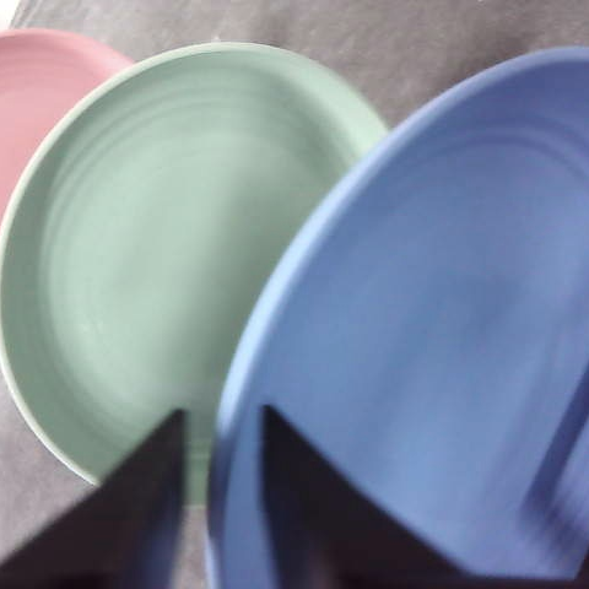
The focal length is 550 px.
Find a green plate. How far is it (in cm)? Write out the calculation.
Position in the image: (157, 207)
Endpoints: (55, 455), (256, 45)
Apparent size = √((256 - 55)² + (455 - 45)²) = 457 px
Real size ≈ 17.8 cm
Distance from the camera = focal length × real size / apparent size = 550 × 17.8 / 457 = 21.4 cm
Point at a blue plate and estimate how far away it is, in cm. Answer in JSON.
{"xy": [425, 331], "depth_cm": 16.1}
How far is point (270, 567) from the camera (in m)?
0.129
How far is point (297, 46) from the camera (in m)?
0.399
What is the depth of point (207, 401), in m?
0.261
